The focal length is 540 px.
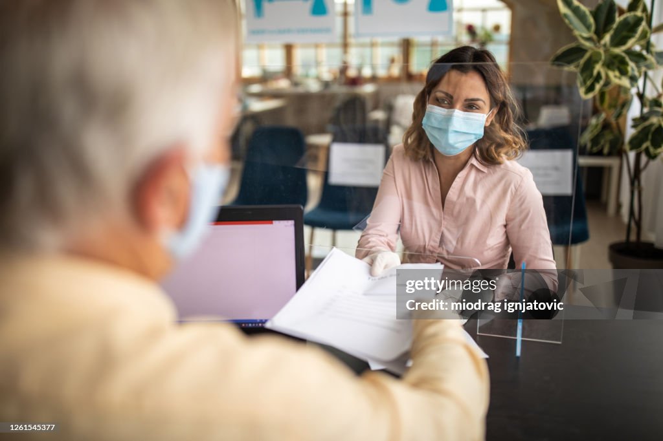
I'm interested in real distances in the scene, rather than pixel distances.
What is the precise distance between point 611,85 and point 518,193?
1.60m

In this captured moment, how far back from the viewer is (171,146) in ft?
1.33

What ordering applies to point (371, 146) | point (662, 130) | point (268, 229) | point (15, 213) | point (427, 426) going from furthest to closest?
point (662, 130)
point (371, 146)
point (268, 229)
point (427, 426)
point (15, 213)

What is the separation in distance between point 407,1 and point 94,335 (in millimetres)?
3259

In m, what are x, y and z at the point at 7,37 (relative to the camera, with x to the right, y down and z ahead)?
(-0.22, -0.12, 0.37)

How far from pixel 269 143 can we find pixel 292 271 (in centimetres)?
153

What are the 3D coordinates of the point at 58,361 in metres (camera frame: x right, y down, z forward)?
(-0.19, 0.10, 0.38)

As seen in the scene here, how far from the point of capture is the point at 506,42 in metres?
4.52

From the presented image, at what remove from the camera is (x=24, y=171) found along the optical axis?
373mm

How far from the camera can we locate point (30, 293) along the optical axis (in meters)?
0.39

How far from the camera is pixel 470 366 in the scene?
0.58 meters

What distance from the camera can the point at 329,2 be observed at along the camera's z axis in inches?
136

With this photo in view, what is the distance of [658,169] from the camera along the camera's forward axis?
365 centimetres

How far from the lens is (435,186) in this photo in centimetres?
130

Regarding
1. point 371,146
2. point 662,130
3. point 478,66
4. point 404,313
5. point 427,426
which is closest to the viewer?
point 427,426

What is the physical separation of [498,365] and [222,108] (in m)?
0.78

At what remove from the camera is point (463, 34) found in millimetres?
6379

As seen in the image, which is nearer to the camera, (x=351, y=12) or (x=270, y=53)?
(x=351, y=12)

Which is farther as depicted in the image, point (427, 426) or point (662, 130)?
point (662, 130)

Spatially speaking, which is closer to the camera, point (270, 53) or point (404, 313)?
point (404, 313)

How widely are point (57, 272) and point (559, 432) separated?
2.43 feet

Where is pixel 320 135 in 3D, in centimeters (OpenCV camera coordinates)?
(-5, -40, 254)

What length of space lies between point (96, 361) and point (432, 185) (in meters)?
1.02
